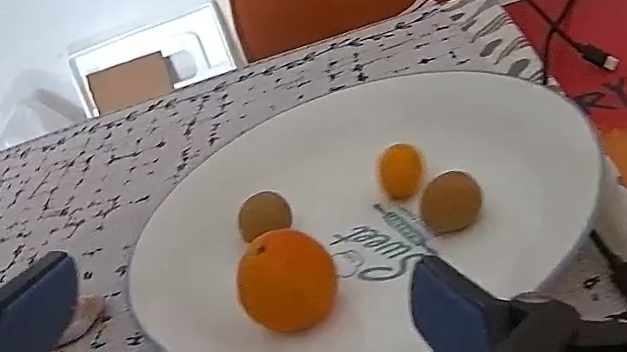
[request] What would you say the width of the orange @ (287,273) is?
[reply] 3.8 centimetres.
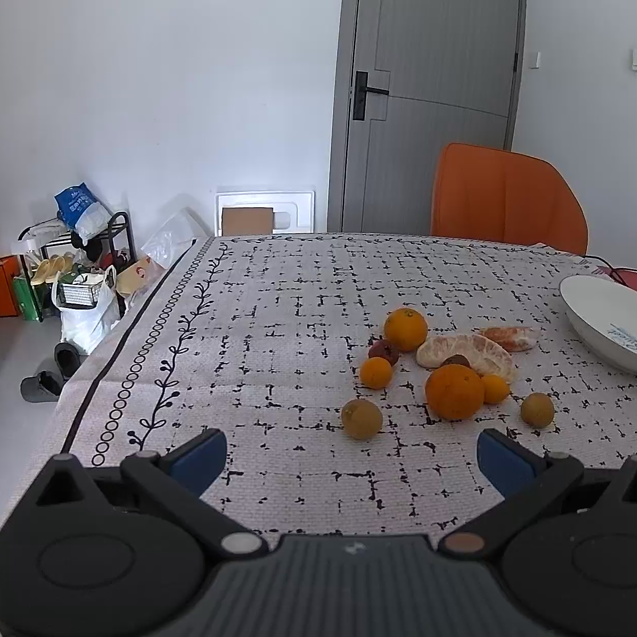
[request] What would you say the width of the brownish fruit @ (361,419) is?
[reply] 2.6 centimetres.
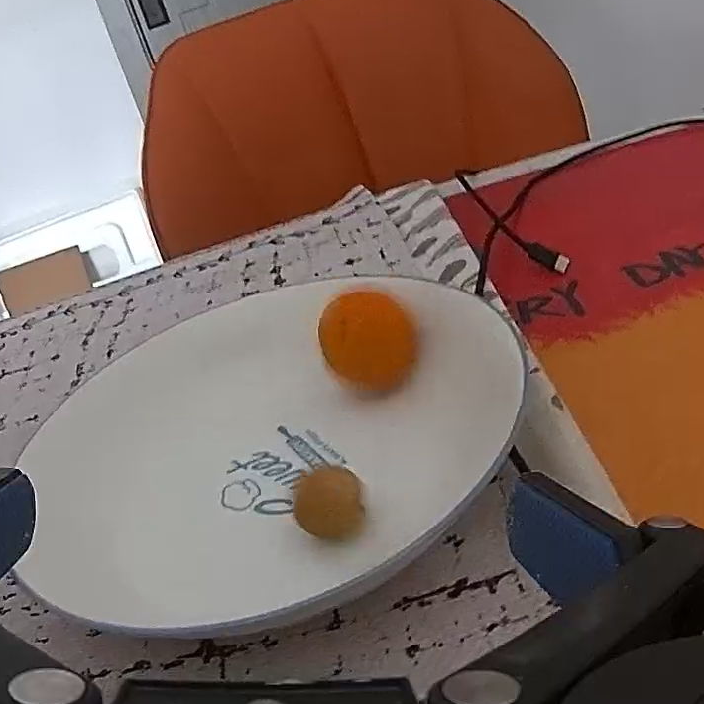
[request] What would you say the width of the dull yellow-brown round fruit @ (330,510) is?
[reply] 2.3 centimetres.
